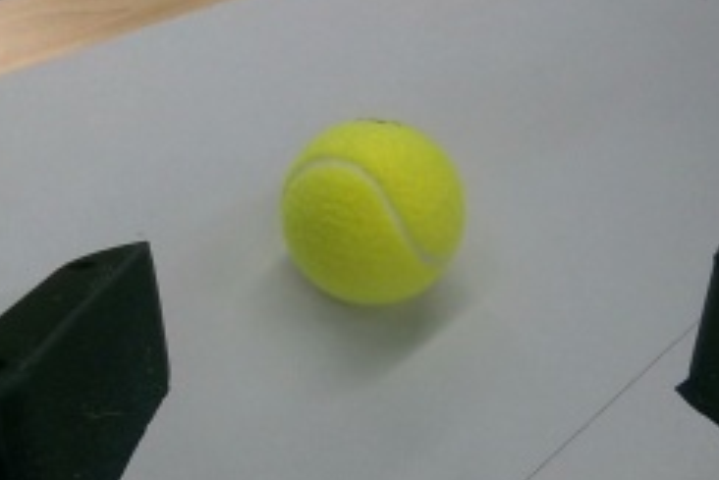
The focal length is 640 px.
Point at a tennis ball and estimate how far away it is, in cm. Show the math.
Position in the image: (372, 189)
Opposite edges: (372, 122), (372, 304)
Apparent size = 304 - 122 = 182 px
True size ≈ 6.2 cm
Depth = focal length · true size / apparent size = 640 · 6.2 / 182 = 21.8 cm
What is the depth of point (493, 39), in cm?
36.5
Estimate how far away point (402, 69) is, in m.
0.338
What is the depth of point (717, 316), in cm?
9.2
